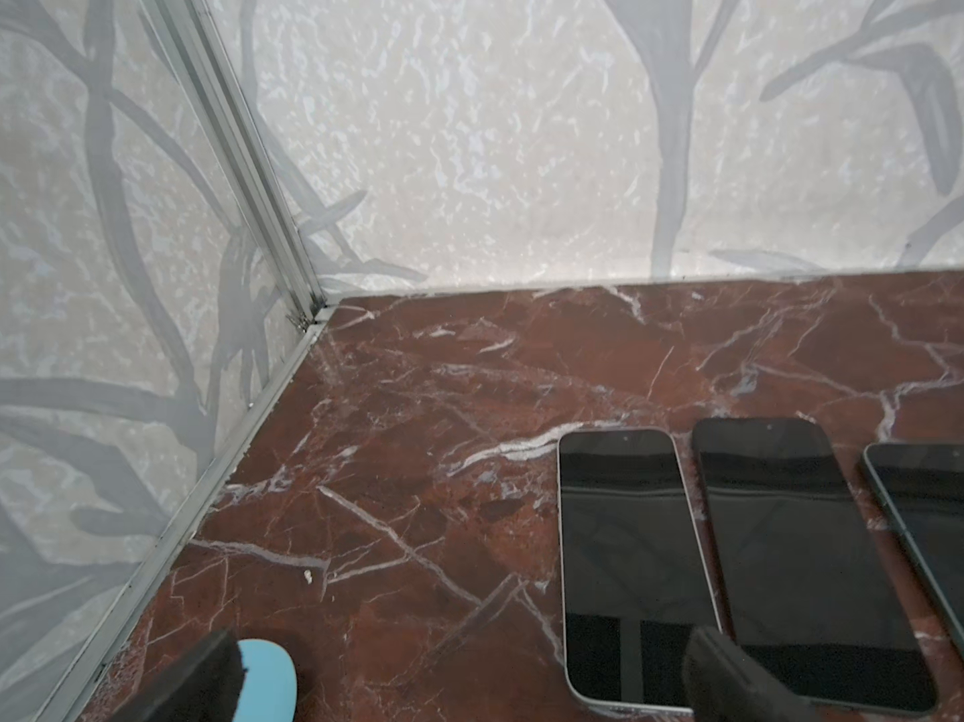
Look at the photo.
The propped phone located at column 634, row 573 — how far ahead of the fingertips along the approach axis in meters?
0.108 meters.

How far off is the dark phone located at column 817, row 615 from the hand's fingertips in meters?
0.202 meters.

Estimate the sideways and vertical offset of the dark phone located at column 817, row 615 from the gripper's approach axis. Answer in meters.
0.164 meters right / 0.088 meters down.

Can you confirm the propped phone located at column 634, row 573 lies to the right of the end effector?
Yes.

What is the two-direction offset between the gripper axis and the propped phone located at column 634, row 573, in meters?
0.090 meters right / 0.092 meters down.

